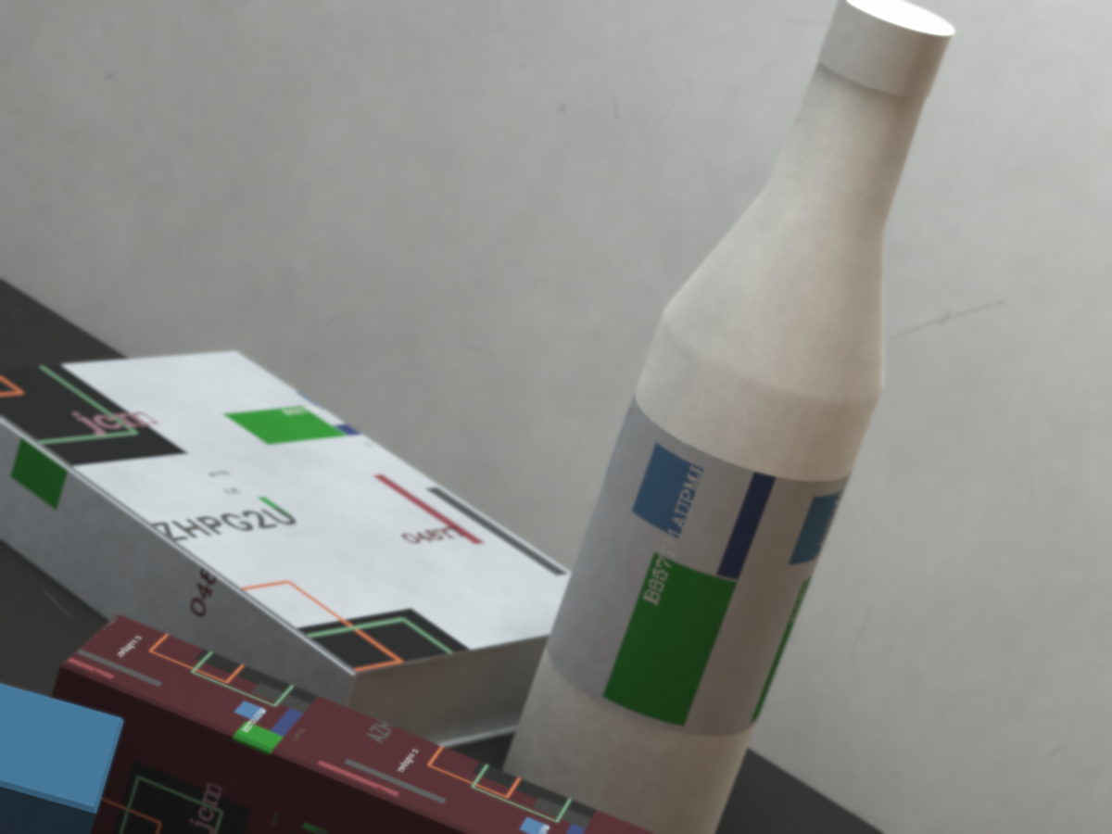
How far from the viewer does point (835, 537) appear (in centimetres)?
115.9

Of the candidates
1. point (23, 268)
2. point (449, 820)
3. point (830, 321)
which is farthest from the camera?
point (23, 268)

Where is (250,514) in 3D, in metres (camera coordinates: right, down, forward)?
(-0.085, 0.027, 0.906)

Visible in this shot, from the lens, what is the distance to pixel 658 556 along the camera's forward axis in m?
0.829

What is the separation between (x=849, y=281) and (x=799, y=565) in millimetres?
77

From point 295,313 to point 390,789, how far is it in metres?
0.570

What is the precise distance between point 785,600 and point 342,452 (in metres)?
0.183

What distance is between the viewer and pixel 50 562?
0.904m

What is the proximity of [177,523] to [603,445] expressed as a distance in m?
0.352

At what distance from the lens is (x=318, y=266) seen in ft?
4.223

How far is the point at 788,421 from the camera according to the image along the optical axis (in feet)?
2.666

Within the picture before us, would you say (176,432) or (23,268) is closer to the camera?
(176,432)

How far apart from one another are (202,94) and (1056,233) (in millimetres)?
387

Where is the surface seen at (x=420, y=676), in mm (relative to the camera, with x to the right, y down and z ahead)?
(-36, 69, 861)

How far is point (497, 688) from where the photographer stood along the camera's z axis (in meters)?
0.892

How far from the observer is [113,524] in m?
0.887

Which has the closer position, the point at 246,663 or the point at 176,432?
the point at 246,663

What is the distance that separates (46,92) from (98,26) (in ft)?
0.135

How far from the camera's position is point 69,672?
0.751 metres

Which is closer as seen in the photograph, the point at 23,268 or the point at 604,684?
the point at 604,684

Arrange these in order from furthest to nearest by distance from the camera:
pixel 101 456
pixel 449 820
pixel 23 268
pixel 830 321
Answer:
pixel 23 268
pixel 101 456
pixel 830 321
pixel 449 820

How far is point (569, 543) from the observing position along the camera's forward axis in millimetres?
1229

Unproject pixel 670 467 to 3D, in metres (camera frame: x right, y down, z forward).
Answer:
(0.029, 0.013, 0.823)
